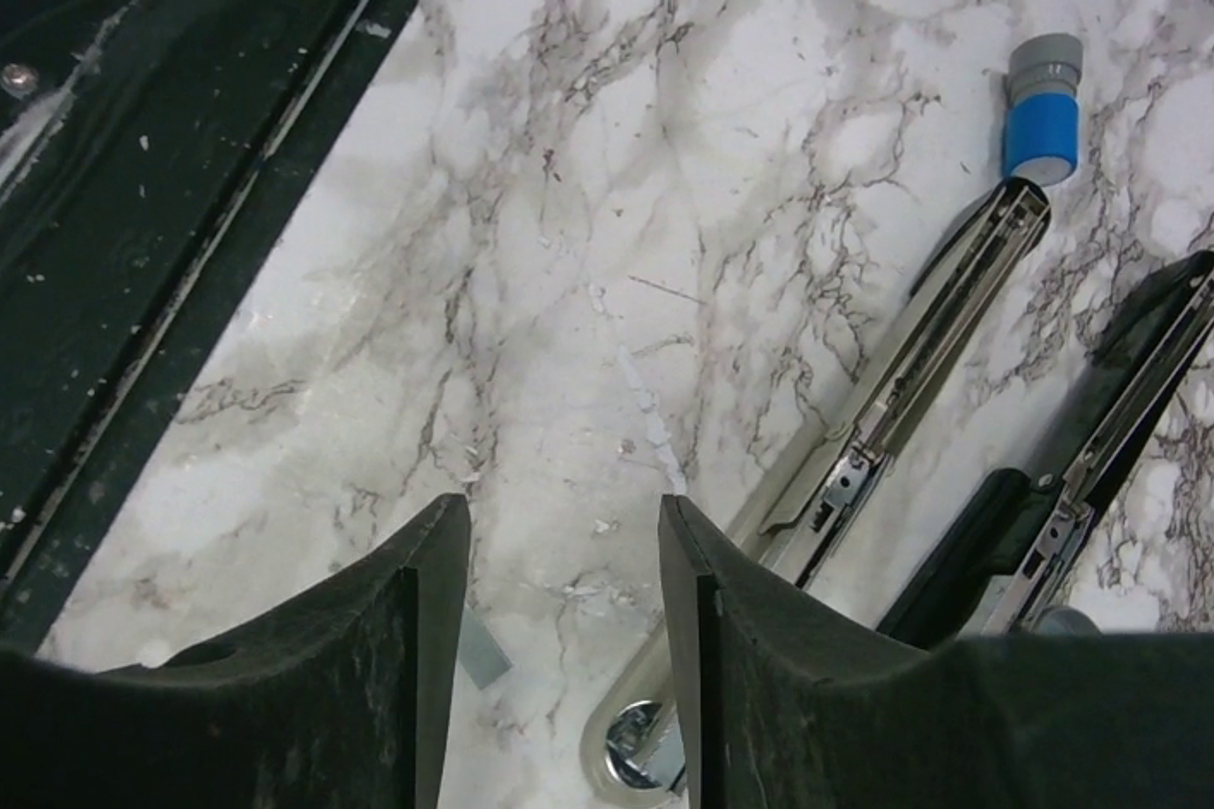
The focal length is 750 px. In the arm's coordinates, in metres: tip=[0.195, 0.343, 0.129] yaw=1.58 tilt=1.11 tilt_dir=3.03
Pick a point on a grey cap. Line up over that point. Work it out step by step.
Grey cap: at (1046, 60)
Going straight down, the gripper lands at: (506, 545)
Offset right in the image ~ 0.229 m
Offset up in the image ~ 0.207 m
Image right, in the arm's axes = (cos(yaw), sin(yaw)) = (cos(1.58), sin(1.58)) = (-0.009, 1.000)
Image up, in the arm's axes = (-sin(yaw), cos(yaw)) = (-1.000, -0.009)
Move = offset right * image right + offset up * image up = 0.229 * (-0.009, 1.000) + 0.207 * (-1.000, -0.009) = (-0.209, 0.227) m
New position = tip + move = (0.195, 0.343) + (-0.209, 0.227) = (-0.014, 0.570) m
Length of the move = sqrt((-0.209)**2 + 0.227**2) = 0.309 m
Lined up before the move (within 0.02 m)? 0.309 >= 0.02, so no
